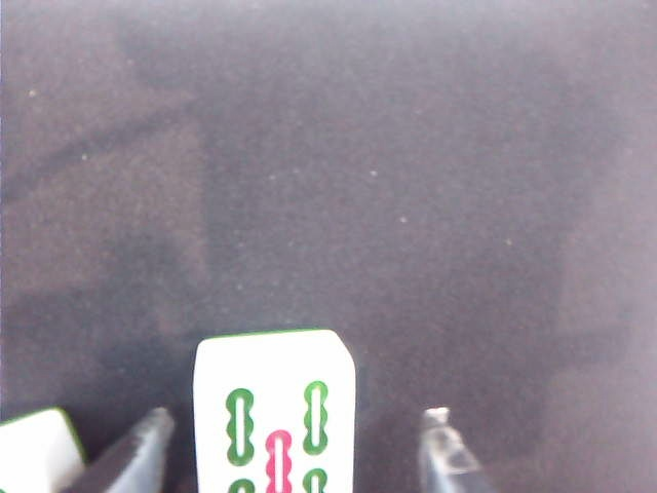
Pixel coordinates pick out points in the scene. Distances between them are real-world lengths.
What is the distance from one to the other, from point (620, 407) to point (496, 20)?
12.2 centimetres

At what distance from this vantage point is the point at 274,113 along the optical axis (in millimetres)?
107

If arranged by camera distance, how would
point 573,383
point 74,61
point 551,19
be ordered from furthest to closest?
point 573,383
point 551,19
point 74,61

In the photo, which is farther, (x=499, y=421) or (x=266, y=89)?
(x=499, y=421)

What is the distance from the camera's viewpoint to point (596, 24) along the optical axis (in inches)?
4.82

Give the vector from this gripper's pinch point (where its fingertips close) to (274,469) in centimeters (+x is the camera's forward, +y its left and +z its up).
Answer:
(0.4, 0.4, -0.9)

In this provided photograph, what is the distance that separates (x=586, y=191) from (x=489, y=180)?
31mm

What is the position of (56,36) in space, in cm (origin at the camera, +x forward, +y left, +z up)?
(9.4, 5.7, 4.3)

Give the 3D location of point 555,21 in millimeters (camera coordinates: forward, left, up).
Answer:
(119, -56, 58)

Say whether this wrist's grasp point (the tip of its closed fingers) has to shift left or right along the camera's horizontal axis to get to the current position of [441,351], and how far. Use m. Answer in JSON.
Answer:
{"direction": "right", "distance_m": 0.038}

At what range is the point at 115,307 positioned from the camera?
0.106 meters

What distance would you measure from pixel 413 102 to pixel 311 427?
0.079 metres

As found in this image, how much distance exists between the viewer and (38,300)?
0.335 feet

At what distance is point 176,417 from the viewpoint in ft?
0.374

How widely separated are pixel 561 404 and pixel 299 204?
10.1cm

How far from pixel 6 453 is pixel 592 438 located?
157mm

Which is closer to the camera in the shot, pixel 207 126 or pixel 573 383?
pixel 207 126

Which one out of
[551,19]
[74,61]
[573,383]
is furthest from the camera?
[573,383]

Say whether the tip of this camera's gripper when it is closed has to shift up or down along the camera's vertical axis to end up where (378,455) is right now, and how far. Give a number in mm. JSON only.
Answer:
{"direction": "down", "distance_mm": 20}

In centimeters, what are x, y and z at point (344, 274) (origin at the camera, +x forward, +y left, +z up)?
(11.8, -0.2, -0.7)

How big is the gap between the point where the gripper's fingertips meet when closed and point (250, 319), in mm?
31

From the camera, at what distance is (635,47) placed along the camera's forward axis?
0.127 metres

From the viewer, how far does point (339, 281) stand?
0.388ft

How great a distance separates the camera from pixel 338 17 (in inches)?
4.20

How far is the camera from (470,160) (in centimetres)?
12.1

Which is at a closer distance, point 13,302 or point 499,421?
point 13,302
